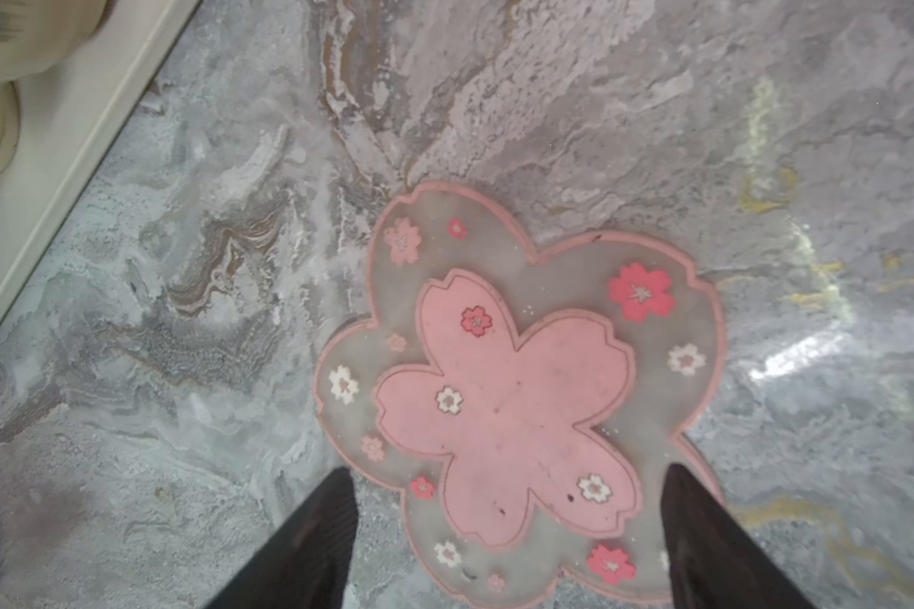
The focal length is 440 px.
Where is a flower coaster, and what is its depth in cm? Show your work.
Position in the image: (511, 396)
Edges: (321, 355), (705, 462)
Apparent size = sqrt((705 - 321)^2 + (462 - 355)^2) = 399 px
Actual size ≈ 14.3 cm
Distance from the camera = focal length * actual size / apparent size = 440 * 14.3 / 399 = 15.8 cm
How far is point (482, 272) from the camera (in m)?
0.146
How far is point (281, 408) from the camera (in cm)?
18.9
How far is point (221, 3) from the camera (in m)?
0.159
